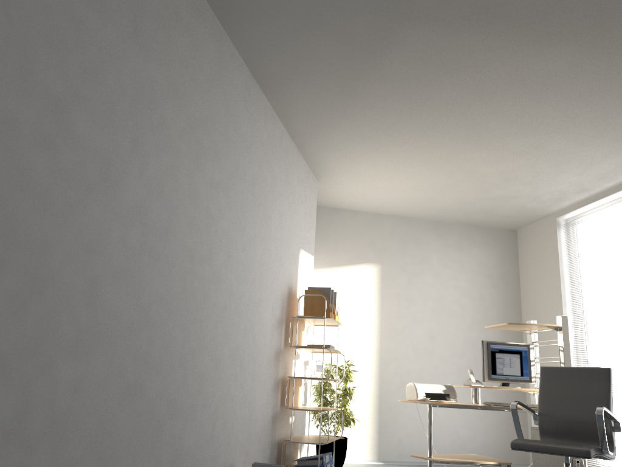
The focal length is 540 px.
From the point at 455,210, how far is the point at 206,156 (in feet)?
13.9

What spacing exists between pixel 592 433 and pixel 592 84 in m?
2.43

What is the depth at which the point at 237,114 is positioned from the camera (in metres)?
3.67

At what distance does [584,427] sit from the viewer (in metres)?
3.69

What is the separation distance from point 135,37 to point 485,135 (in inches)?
127

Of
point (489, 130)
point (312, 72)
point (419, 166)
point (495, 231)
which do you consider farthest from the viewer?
point (495, 231)

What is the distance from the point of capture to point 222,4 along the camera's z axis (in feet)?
10.6

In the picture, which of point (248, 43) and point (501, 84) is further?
point (501, 84)

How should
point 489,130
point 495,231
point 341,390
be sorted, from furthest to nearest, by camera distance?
point 495,231, point 341,390, point 489,130

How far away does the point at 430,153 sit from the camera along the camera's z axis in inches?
201

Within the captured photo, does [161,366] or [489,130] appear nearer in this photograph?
[161,366]

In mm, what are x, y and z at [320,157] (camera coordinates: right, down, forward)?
(93, -750, 5342)

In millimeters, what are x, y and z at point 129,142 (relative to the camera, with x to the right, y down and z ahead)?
(-810, -404, 2399)

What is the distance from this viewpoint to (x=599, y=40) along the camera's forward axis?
3.38 metres

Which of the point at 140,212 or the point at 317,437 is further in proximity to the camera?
the point at 317,437

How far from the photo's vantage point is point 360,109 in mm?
4367

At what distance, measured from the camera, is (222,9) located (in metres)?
3.28

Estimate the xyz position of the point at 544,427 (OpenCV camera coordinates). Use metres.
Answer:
(1.67, 1.39, 3.86)

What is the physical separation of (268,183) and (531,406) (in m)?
2.84

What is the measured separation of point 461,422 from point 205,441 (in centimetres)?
429

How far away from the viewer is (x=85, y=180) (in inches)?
82.8

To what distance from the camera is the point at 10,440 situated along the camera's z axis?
1.72 metres

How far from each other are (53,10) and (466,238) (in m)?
6.05
